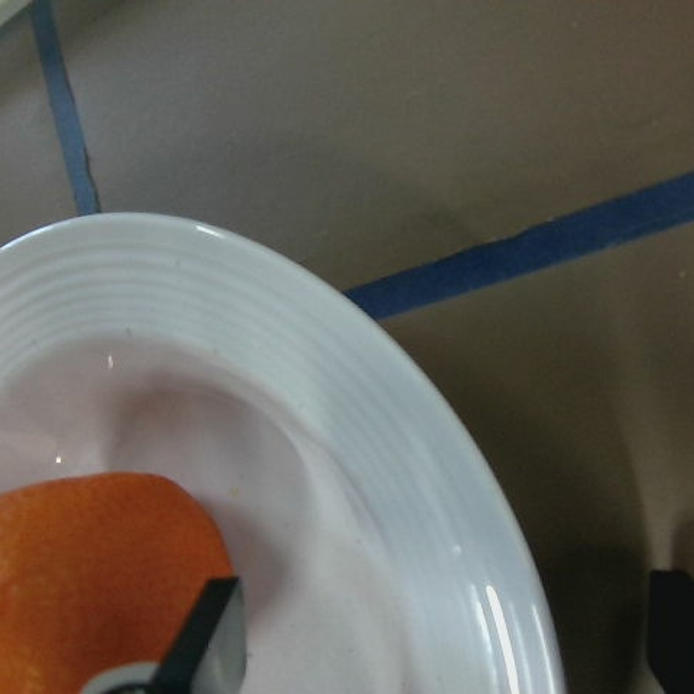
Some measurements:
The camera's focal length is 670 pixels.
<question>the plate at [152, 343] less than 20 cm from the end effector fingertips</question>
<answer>Yes.</answer>
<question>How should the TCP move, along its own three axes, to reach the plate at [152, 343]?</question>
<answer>Left 7.4 cm / up 5.7 cm / forward 2.0 cm.</answer>
